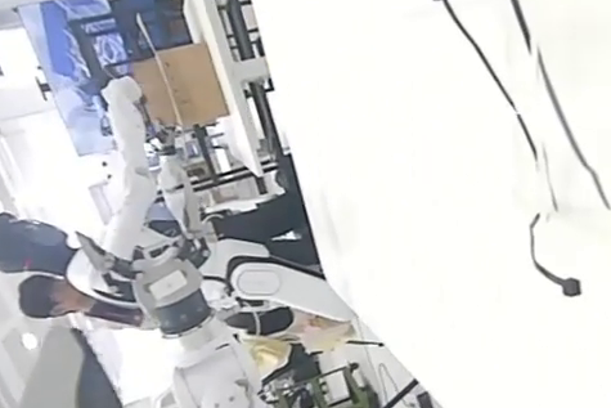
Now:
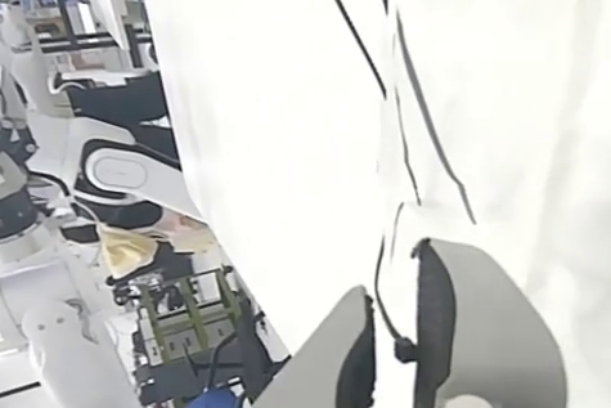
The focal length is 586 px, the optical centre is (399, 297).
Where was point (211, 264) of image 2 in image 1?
[337, 362]
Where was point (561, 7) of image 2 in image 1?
out of view
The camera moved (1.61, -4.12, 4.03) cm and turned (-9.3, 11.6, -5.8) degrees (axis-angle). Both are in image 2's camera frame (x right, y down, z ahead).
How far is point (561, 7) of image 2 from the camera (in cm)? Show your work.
Same point in image 1: out of view, so can't triangulate
Depth: about 12.5 cm
